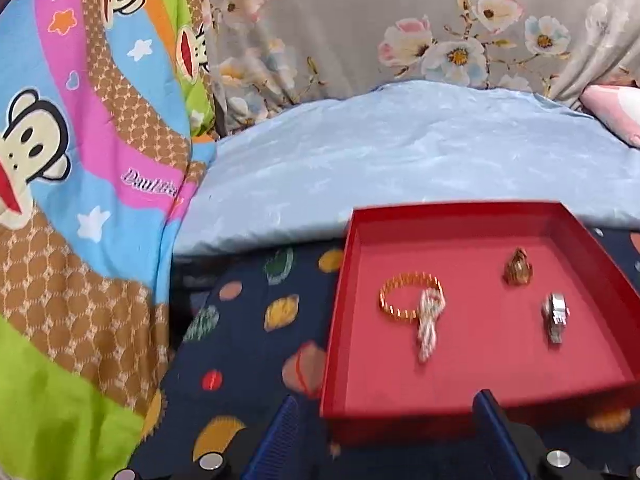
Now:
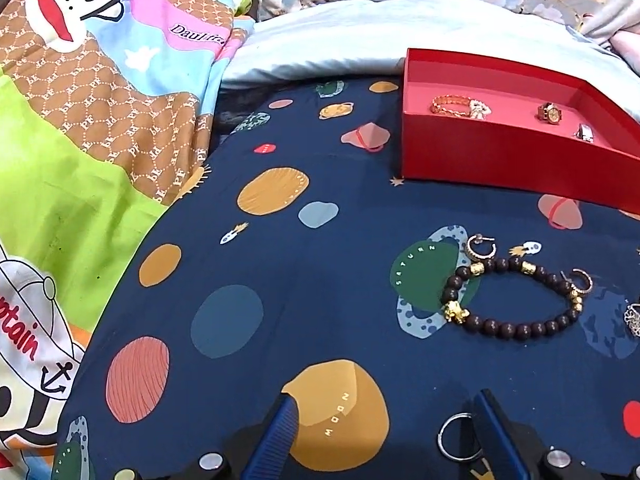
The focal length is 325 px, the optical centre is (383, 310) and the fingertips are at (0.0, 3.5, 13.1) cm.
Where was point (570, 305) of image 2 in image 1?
out of view
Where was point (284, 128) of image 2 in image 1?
[230, 344]
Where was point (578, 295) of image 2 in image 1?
out of view
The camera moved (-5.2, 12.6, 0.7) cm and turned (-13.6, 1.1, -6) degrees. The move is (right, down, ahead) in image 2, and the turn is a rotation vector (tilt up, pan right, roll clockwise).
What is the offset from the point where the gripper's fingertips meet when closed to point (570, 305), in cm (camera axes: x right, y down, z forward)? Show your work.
Match in image 1: out of view, so can't triangulate
Depth by eye ~ 15.2 cm
Right of the camera ~ 10.0 cm
Down from the camera ~ -0.2 cm
Offset = (right, down, depth) - fingertips = (10.0, -0.2, 15.2) - (0.0, 3.5, 13.1) = (10.0, -3.7, 2.1) cm
Is that point where the fingertips would close? no
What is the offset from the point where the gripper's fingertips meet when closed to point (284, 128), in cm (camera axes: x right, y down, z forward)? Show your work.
Match in image 1: (230, 344)
Lens distortion: too large to triangulate
Depth by eye ~ 26.8 cm
Right of the camera ~ -9.6 cm
Down from the camera ~ -17.6 cm
Offset = (right, down, depth) - fingertips = (-9.6, -17.6, 26.8) - (0.0, 3.5, 13.1) = (-9.6, -21.1, 13.7) cm
Is that point where the fingertips would close? no
